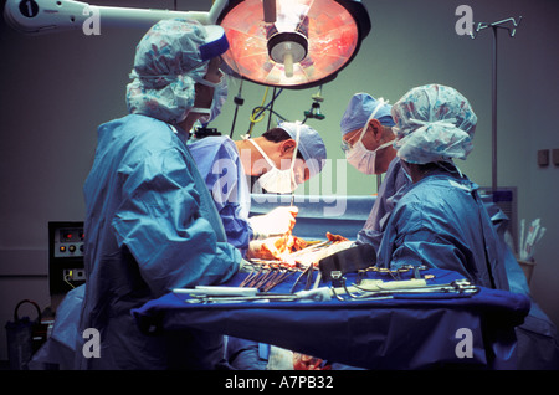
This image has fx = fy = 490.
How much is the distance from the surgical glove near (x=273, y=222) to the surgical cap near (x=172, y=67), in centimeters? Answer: About 62.6cm.
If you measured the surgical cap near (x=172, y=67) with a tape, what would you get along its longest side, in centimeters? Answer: I'd say 23.4cm.
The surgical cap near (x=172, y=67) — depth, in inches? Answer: That's 42.0in.
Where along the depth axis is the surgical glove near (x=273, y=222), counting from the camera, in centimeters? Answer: Its depth is about 153.1cm.
